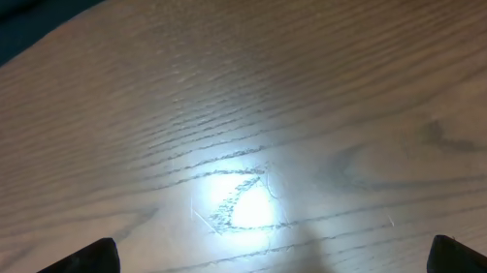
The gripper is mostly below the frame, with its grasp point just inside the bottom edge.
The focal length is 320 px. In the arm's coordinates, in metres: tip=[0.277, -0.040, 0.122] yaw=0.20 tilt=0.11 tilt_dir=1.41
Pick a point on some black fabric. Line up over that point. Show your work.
Black fabric: at (17, 5)
Spot straight below the gripper: (264, 135)
Error right in the image ~ -0.150 m
Error up in the image ~ 0.084 m
Image right, in the arm's axes = (cos(yaw), sin(yaw)) = (cos(0.20), sin(0.20)) = (0.980, 0.199)
Image up, in the arm's axes = (-sin(yaw), cos(yaw)) = (-0.199, 0.980)
Move = error right * image right + error up * image up = -0.150 * (0.980, 0.199) + 0.084 * (-0.199, 0.980) = (-0.164, 0.052) m
Goal = tip + move = (0.277, -0.040) + (-0.164, 0.052) = (0.113, 0.012) m
Distance to move = sqrt((-0.164)**2 + 0.052**2) = 0.172 m
Already lined up (within 0.02 m)? 0.172 >= 0.02, so no
